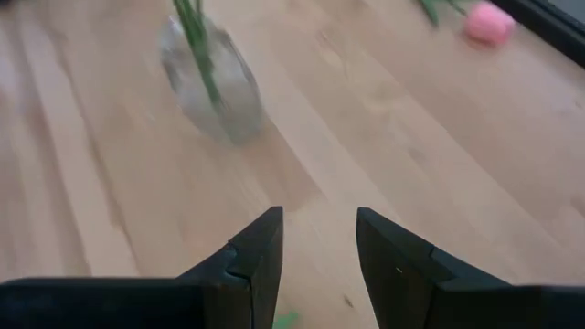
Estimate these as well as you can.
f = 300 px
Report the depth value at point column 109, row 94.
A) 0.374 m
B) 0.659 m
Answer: A
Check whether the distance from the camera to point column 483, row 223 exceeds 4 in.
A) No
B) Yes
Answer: B
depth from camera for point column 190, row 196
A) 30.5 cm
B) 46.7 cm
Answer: A
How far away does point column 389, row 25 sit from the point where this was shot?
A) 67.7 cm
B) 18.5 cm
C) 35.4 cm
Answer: C
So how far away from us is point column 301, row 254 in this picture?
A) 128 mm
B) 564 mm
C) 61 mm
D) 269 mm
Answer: D
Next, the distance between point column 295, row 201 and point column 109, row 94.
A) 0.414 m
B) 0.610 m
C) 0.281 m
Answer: C
